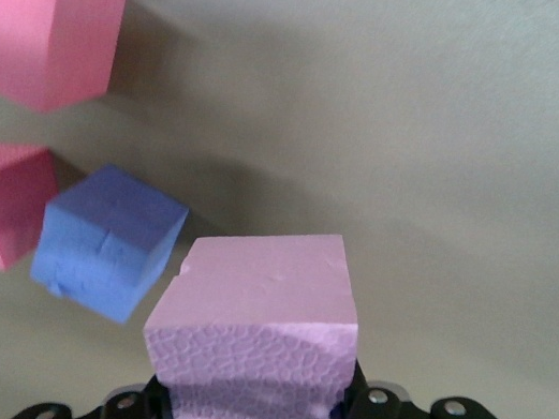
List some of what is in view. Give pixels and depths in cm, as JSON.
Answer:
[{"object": "pale pink block", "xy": [256, 316], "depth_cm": 11.3}]

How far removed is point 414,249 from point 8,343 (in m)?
0.35

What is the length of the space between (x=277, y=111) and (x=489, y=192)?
5.20 inches

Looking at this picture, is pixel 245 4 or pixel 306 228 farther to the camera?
pixel 306 228

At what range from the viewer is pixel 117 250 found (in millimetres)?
228

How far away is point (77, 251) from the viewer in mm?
233

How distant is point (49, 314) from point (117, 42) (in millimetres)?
232

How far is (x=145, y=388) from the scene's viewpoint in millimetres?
124

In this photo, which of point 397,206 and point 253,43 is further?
point 397,206

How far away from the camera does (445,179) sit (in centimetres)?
23.9

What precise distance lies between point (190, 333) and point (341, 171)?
159mm

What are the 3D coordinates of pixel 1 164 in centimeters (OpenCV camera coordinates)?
(-16.3, -2.7, 24.6)

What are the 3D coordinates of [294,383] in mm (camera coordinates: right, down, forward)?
(4, 49, 117)

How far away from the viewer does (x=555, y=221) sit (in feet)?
0.78

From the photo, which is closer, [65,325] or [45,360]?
[65,325]

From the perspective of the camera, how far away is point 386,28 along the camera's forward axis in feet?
0.69

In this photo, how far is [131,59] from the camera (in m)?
0.24

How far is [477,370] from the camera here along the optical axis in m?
0.29
